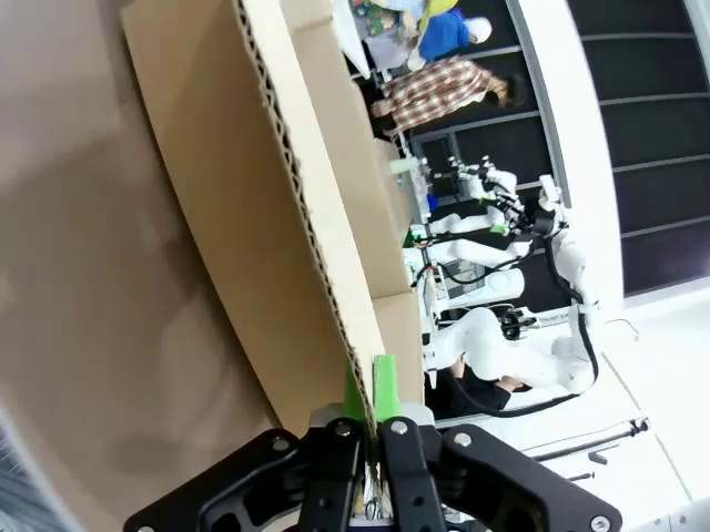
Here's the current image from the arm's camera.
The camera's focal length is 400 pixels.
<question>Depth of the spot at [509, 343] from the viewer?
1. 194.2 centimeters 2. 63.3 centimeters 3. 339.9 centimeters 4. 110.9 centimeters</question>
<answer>4.</answer>
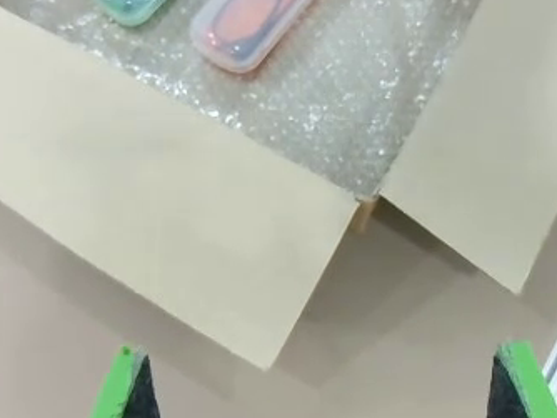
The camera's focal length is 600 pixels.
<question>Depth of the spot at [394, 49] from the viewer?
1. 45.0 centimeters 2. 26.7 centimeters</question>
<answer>1.</answer>
